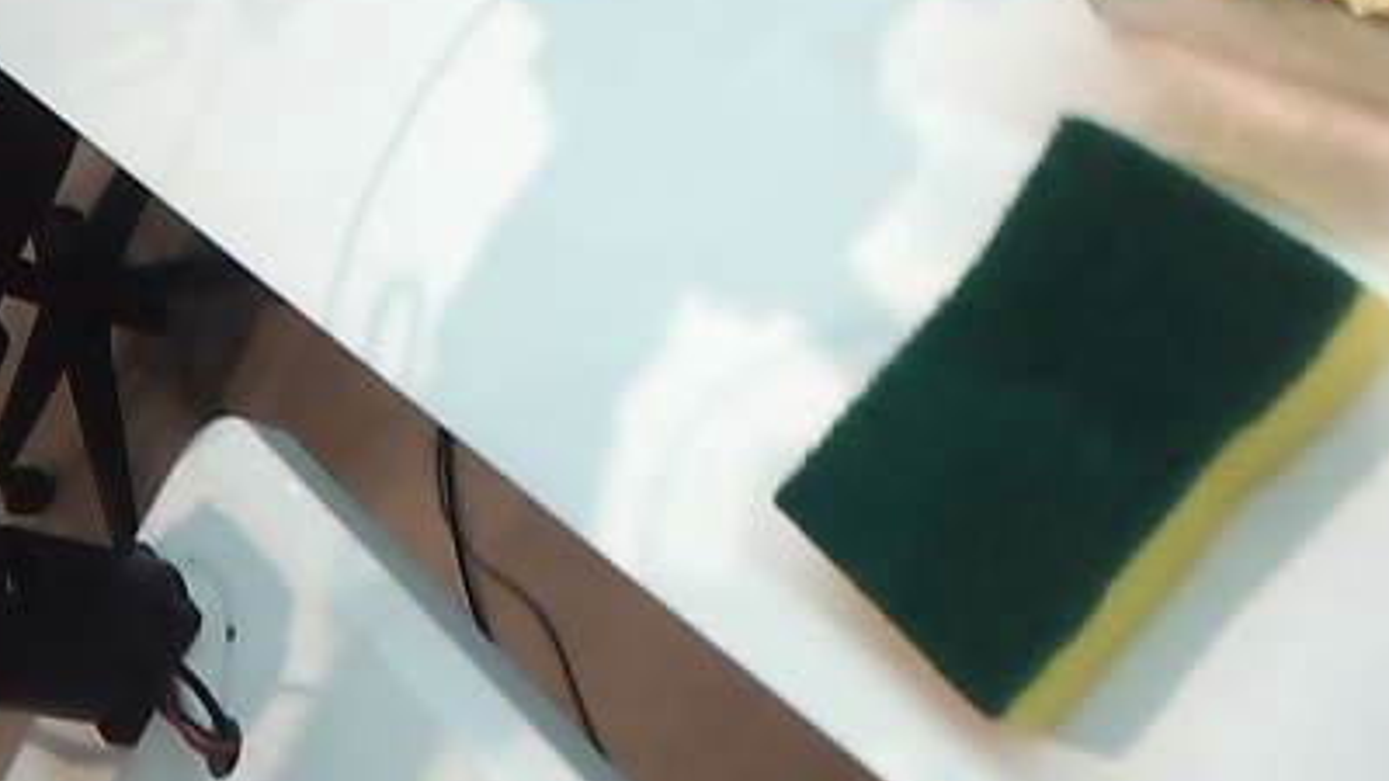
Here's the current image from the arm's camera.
grip width for the sponge near 1137,345 (cm) = 7
the sponge near 1137,345 distance from viewpoint (cm) = 29
the sponge near 1137,345 long side (cm) = 10
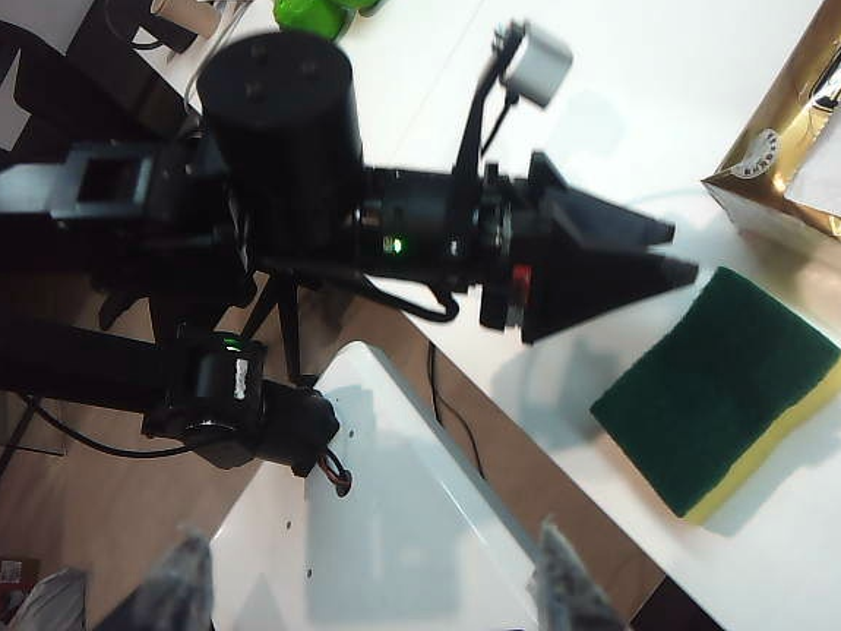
the sponge distance from viewpoint (cm) = 31
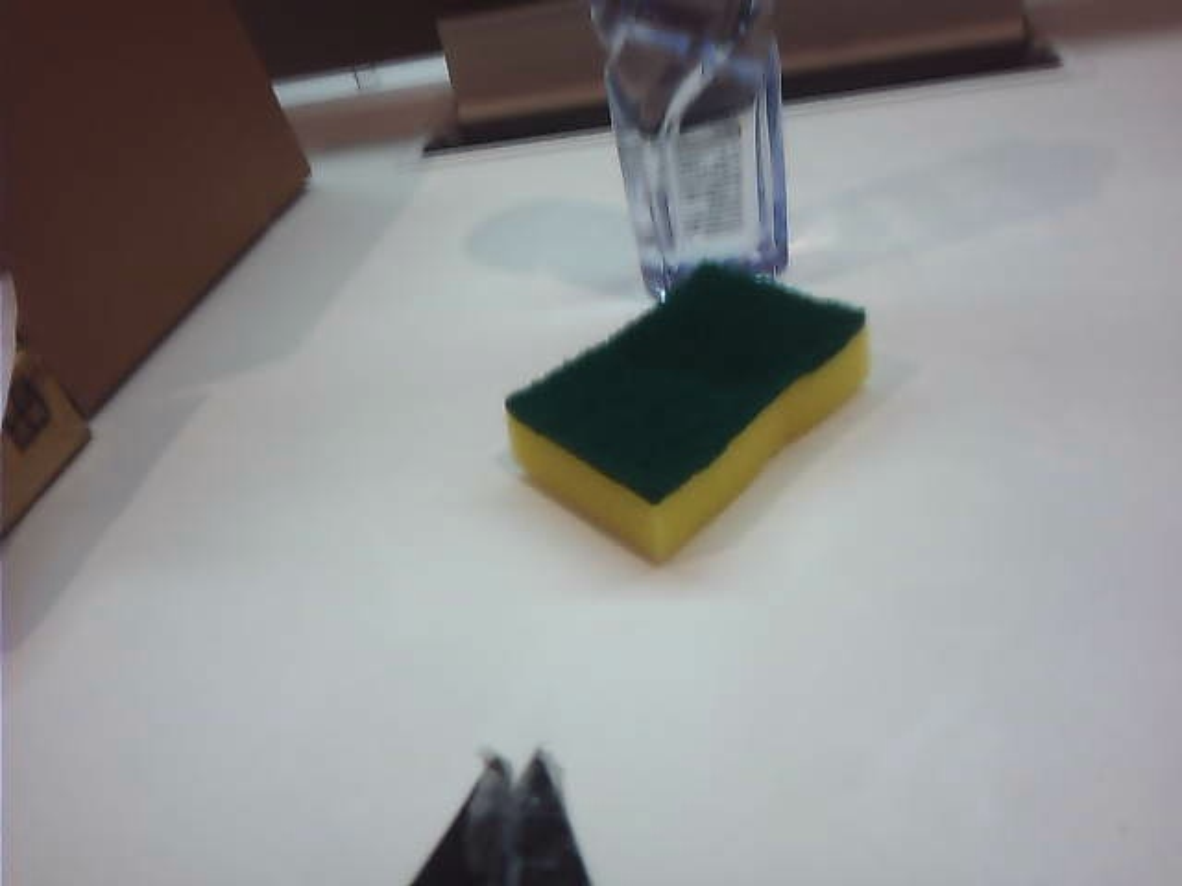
the bottle distance from viewpoint (cm) = 28
